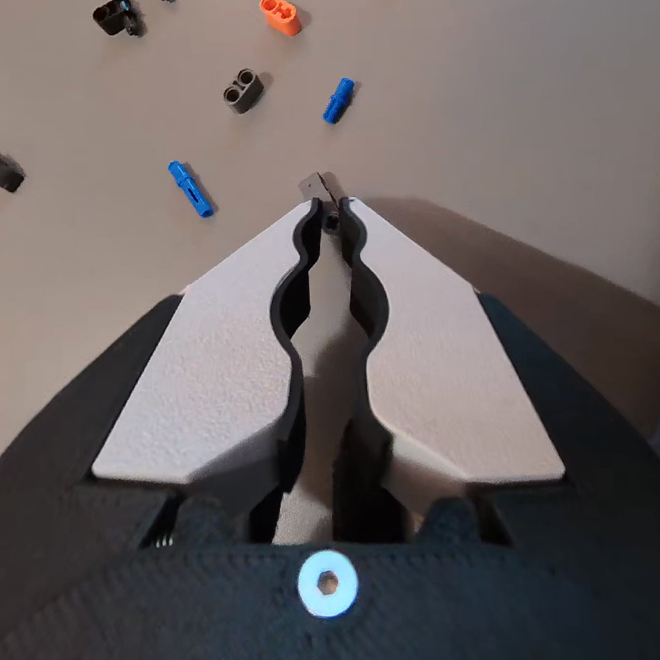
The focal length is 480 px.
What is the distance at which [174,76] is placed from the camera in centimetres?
17.0

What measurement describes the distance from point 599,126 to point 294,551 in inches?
5.86

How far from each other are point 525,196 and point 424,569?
123mm

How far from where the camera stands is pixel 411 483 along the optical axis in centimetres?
7.3

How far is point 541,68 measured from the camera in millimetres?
143

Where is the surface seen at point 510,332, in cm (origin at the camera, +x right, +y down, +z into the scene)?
(3.3, -0.1, 8.7)

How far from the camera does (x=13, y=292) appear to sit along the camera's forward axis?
182 mm

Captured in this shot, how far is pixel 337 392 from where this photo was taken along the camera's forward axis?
15.6 centimetres

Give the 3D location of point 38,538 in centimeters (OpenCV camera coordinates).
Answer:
(-3.4, 2.4, 6.2)

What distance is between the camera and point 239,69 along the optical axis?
0.541ft

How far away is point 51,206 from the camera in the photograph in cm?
18.0

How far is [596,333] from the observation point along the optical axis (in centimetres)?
14.0

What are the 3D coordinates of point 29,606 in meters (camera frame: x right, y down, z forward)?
(-0.032, 0.028, 0.057)

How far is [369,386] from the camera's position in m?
0.078
